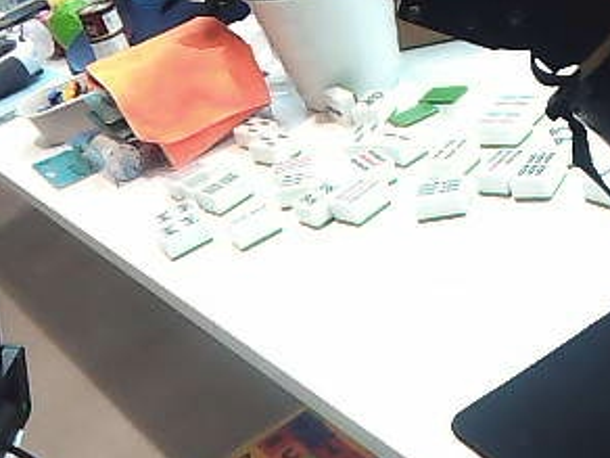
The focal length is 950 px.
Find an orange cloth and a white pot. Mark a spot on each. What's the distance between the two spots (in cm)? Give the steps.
Orange cloth: at (182, 84), depth: about 102.2 cm
White pot: at (331, 32), depth: about 98.6 cm
Gap across the image: about 16.8 cm
Depth gap = 102.2 - 98.6 = 3.6 cm
Straight-line distance = sqrt(gap across the image^2 + depth gap^2) = sqrt(16.8^2 + 3.6^2) = 17.2 cm
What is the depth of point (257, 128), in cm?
102.6
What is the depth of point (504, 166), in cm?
78.8
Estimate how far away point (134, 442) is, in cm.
193.4
